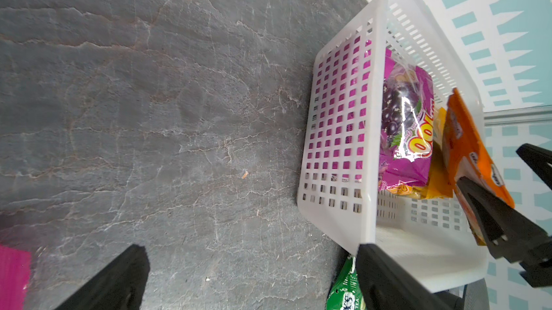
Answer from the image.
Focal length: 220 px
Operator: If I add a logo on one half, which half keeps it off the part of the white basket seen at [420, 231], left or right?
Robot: Left
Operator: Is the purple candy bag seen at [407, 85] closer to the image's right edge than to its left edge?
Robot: Yes
